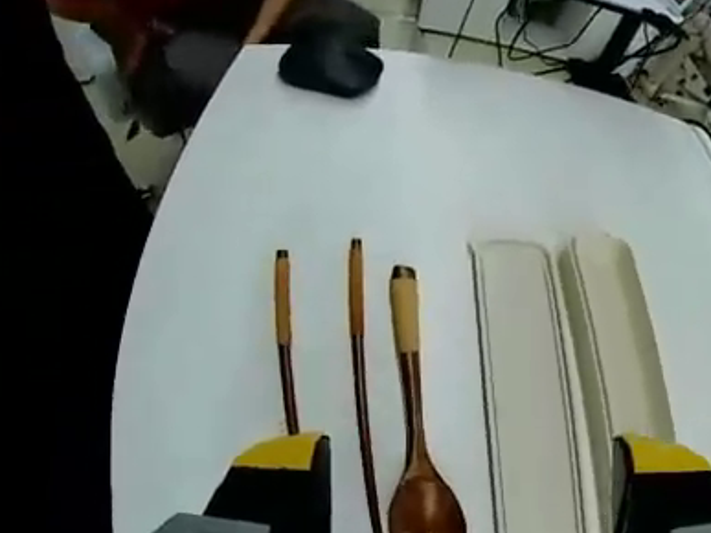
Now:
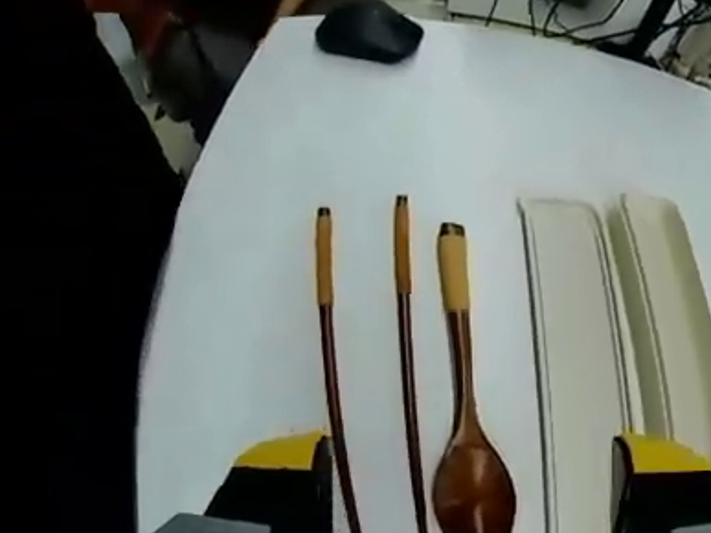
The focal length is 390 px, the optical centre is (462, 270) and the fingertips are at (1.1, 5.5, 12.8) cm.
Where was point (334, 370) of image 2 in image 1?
[293, 406]
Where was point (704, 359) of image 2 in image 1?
[652, 396]
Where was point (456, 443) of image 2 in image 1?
[409, 477]
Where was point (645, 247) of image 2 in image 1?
[594, 290]
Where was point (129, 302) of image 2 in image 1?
[109, 318]
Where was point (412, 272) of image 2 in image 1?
[365, 315]
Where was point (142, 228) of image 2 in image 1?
[115, 252]
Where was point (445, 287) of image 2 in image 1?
[397, 329]
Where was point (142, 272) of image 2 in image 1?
[117, 296]
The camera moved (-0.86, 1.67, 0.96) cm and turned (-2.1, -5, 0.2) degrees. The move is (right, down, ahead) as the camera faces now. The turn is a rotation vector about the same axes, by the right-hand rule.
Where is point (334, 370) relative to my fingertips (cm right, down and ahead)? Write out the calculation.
In image 1: (293, 406)
Lens distortion: too large to triangulate
Depth ≈ 18.8 cm
Right of the camera ≈ -6.6 cm
Down from the camera ≈ 5.1 cm
Offset = (right, down, depth) - fingertips = (-6.6, 5.1, 18.8) - (1.1, 5.5, 12.8) = (-7.7, -0.4, 6.0) cm
Between the fingers? no
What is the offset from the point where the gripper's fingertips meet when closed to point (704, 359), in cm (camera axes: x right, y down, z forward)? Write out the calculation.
In image 1: (652, 396)
Lens distortion: too large to triangulate
Depth ≈ 21.4 cm
Right of the camera ≈ 15.8 cm
Down from the camera ≈ 5.8 cm
Offset = (right, down, depth) - fingertips = (15.8, 5.8, 21.4) - (1.1, 5.5, 12.8) = (14.7, 0.3, 8.6) cm
Between the fingers? no
